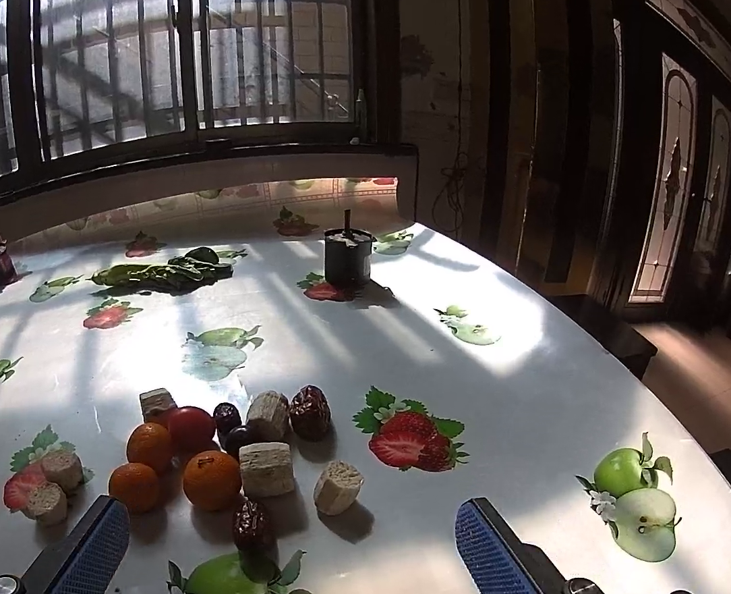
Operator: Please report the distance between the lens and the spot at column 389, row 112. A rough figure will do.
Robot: 54 in.
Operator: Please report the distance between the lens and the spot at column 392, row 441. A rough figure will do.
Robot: 11 in.
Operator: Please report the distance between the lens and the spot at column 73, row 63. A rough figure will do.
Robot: 41 in.
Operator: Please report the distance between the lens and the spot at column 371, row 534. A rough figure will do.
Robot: 8 in.
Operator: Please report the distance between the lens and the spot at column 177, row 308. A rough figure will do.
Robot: 17 in.
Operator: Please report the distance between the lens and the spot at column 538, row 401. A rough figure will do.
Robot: 12 in.
